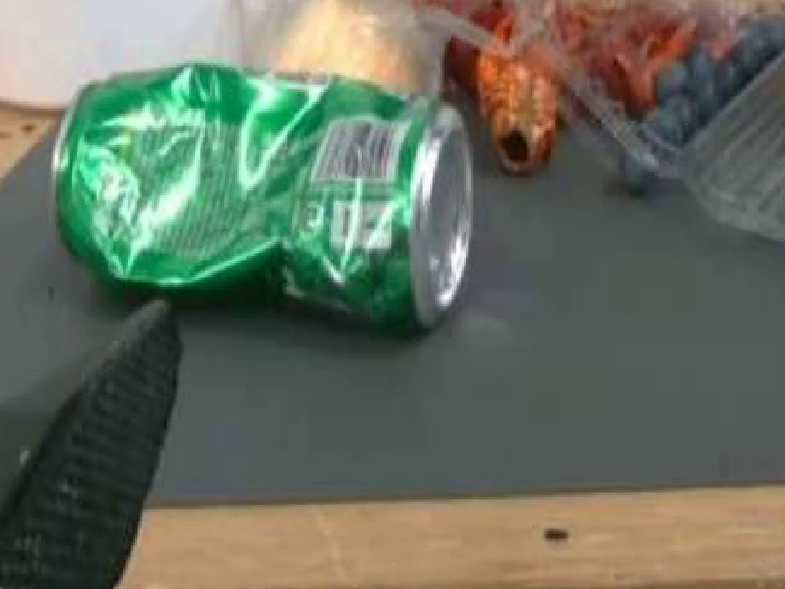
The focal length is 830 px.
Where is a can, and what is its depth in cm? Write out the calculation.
Pixel: (226, 181)
Endpoints: (53, 152), (470, 219)
Apparent span = sqrt((470 - 53)^2 + (219 - 152)^2) = 422 px
Real span ≈ 14.5 cm
Distance from the camera = focal length * real span / apparent span = 830 * 14.5 / 422 = 28.5 cm
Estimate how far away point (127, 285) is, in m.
0.286
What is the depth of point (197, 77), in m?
0.302
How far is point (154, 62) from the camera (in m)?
0.445
